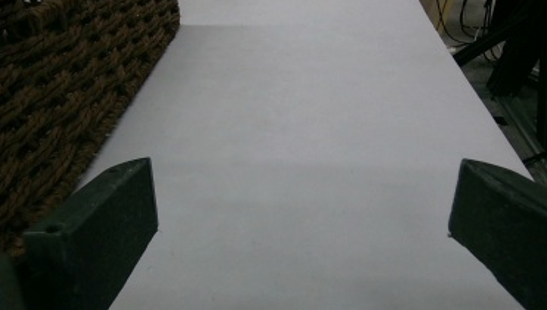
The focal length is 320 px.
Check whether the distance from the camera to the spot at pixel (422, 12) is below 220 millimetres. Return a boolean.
False
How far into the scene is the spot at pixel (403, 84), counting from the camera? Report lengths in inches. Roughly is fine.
Around 8 inches.
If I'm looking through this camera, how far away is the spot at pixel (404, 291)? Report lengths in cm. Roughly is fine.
12 centimetres.
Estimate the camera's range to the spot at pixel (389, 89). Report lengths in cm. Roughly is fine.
The depth is 21 centimetres.
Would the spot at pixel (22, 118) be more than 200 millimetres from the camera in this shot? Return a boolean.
False
